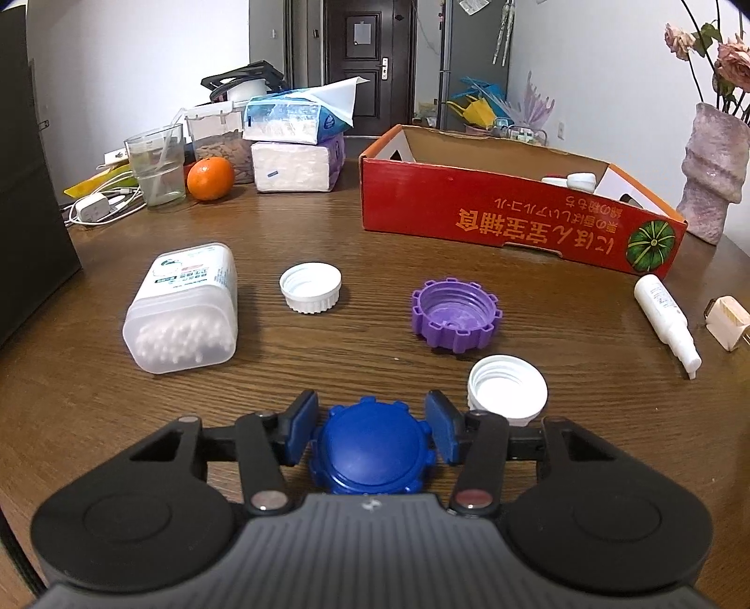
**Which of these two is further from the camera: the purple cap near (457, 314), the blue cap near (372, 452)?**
purple cap

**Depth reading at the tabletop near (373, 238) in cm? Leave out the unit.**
31.2

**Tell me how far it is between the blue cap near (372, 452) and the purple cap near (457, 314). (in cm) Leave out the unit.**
10.9

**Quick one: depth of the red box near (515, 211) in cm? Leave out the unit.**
27.7

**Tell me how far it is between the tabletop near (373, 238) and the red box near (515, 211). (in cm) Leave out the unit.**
12.9

